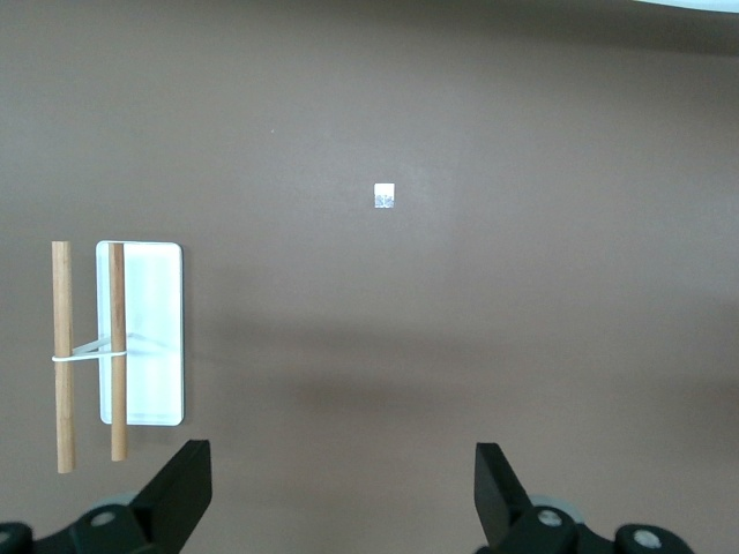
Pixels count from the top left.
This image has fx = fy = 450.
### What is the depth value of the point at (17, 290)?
57.2 cm

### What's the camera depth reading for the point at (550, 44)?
55.2 cm

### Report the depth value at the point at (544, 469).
60.4 cm

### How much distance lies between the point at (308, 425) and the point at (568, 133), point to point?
50.6 cm

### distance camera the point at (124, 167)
56.0 cm

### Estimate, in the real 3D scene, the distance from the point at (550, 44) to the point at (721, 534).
70.0 cm

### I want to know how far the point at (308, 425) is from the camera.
59.5 cm

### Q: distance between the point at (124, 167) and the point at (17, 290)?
21.2 cm

